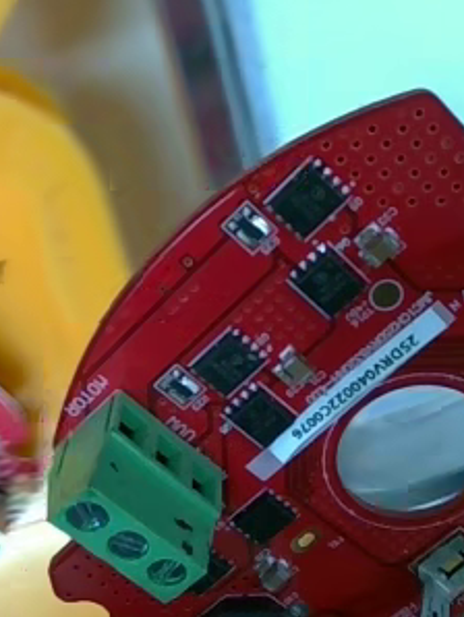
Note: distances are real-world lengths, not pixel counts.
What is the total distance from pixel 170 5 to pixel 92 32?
2.1cm

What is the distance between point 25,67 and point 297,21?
0.238 feet

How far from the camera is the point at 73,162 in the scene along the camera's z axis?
8.69 inches

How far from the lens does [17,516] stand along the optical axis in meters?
0.260

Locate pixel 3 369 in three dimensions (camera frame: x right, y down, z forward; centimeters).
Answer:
(-6.9, 1.9, 24.9)

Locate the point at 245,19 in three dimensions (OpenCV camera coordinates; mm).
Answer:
(4, -76, 214)

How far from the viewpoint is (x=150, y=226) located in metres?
0.237

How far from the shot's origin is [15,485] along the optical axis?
25.4 centimetres

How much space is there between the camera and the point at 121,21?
210mm

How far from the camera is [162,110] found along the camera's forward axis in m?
0.222

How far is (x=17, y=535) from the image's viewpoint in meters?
0.278

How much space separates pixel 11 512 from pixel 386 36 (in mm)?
181

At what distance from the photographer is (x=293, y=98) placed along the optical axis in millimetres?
226

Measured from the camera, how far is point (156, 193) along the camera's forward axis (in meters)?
0.232

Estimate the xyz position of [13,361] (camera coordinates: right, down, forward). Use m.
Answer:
(-0.066, 0.016, 0.248)
